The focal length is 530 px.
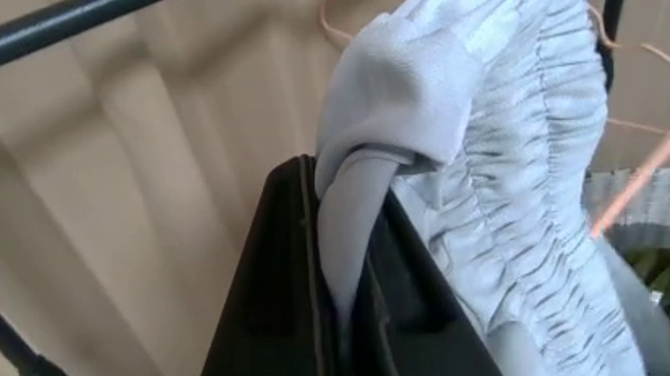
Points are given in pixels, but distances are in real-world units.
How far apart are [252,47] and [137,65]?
0.16 metres

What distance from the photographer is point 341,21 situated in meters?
0.68

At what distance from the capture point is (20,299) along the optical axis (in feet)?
2.02

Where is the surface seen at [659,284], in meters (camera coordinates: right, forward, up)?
(0.481, 0.832, -0.144)

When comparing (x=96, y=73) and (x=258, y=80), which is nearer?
(x=96, y=73)

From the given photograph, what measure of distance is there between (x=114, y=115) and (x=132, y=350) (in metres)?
0.46

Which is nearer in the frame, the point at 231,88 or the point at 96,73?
the point at 96,73

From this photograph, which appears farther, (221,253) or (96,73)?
(221,253)

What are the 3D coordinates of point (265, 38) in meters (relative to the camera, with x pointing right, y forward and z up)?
(-0.082, 0.628, 0.178)

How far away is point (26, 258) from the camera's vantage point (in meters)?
0.62

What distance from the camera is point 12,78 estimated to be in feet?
1.73

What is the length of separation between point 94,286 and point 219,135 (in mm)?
288

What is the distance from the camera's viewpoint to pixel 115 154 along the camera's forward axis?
0.62 metres

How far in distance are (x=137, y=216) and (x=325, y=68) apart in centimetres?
31.7

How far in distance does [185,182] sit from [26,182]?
0.614ft

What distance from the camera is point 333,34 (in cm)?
67.5

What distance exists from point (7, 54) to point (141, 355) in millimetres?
646

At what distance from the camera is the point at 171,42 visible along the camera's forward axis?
0.58 meters

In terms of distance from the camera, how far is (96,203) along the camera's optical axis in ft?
2.14

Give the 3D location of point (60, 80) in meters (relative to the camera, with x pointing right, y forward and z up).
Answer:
(-0.292, 0.545, 0.116)

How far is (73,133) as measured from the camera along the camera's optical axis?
587 millimetres
